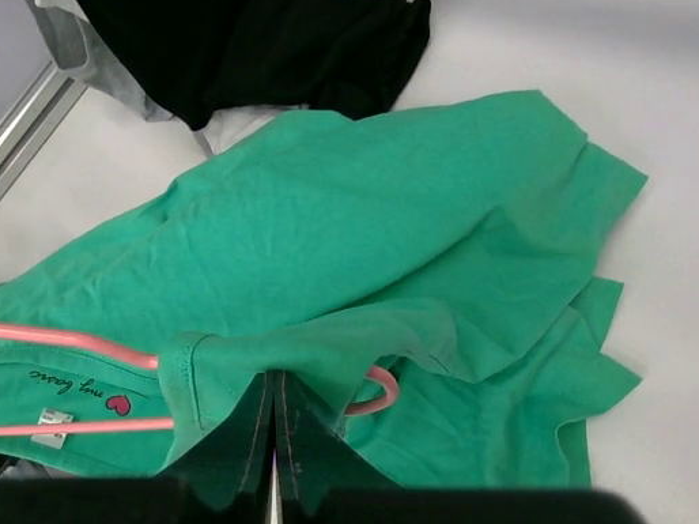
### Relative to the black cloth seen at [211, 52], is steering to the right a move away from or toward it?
Away from.

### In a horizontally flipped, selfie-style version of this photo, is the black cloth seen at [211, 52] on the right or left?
Right.

